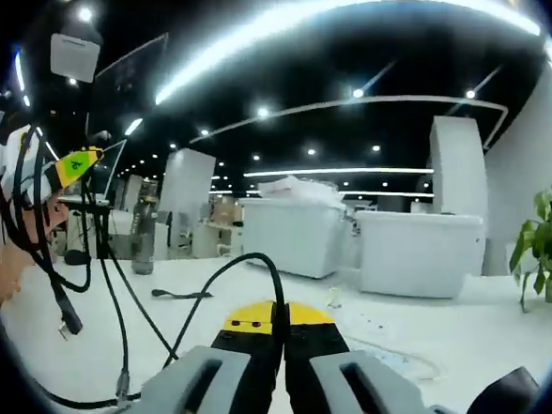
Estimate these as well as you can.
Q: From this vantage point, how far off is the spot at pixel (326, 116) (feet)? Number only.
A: 10.8
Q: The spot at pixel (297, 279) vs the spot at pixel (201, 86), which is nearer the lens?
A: spot at pixel (297, 279)
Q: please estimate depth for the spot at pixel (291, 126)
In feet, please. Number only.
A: 12.5
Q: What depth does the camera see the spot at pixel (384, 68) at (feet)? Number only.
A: 5.8
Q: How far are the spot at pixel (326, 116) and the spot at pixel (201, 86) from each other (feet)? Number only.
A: 7.5
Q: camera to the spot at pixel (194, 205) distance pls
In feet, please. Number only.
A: 15.5
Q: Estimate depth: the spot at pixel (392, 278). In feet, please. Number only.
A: 1.5
